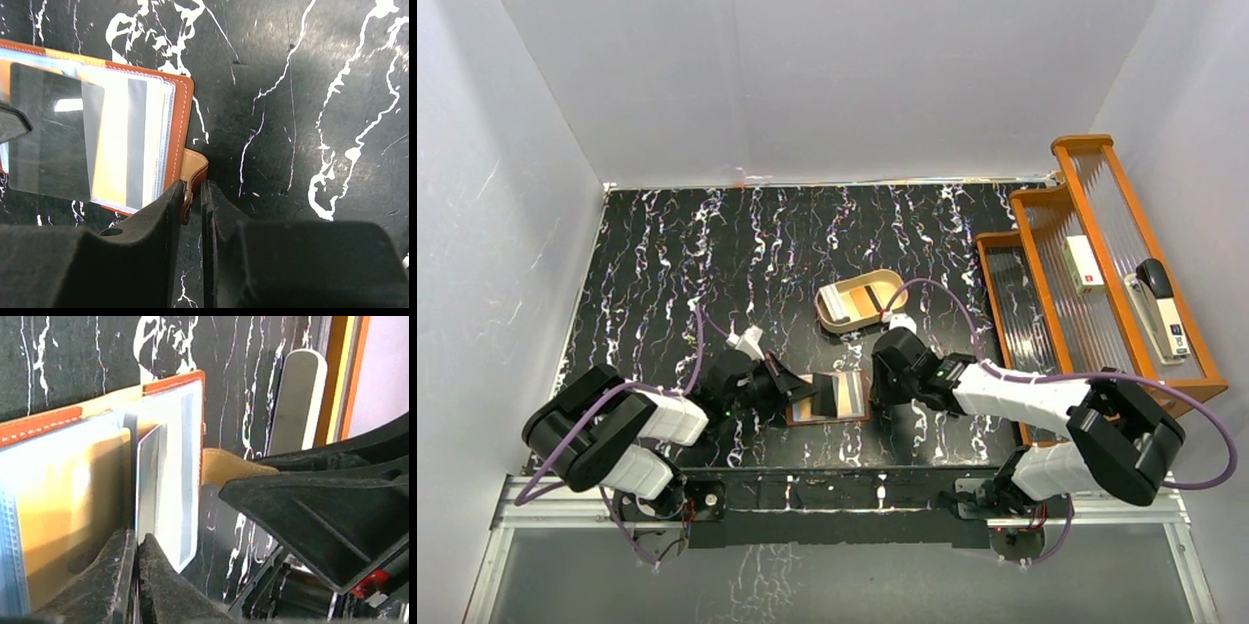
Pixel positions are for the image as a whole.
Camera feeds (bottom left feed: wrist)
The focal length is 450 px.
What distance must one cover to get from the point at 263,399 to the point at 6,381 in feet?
0.804

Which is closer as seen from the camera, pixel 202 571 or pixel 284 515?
pixel 284 515

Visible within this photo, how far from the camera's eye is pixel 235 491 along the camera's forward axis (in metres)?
0.235

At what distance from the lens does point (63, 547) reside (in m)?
0.132

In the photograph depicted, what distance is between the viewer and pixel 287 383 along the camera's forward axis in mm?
367

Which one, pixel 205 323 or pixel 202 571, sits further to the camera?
pixel 202 571

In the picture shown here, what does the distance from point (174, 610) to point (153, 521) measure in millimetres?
99

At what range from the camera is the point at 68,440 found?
12.9 cm

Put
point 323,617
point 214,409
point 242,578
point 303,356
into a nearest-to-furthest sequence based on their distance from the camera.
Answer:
point 214,409 → point 303,356 → point 242,578 → point 323,617

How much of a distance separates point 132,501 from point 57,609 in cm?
8.5

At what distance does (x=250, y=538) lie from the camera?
1.262 ft

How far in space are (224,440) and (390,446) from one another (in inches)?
3.56

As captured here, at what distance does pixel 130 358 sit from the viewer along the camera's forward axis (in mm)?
168

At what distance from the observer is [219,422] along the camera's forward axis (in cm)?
26.7

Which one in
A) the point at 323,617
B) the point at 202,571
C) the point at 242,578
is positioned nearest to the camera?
the point at 202,571

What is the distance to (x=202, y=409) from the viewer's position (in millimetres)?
220

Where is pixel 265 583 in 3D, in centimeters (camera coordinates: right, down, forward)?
(6.0, 11.4, 45.8)

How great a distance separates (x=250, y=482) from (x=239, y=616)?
0.702 feet

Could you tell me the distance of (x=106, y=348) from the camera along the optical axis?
15.3 centimetres

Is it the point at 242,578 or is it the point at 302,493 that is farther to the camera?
the point at 242,578

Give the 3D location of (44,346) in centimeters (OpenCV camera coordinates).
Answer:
(-4.6, -3.5, 12.5)

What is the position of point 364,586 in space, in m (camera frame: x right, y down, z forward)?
(0.079, 0.058, 0.234)

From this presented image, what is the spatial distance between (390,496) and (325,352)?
29.5 centimetres
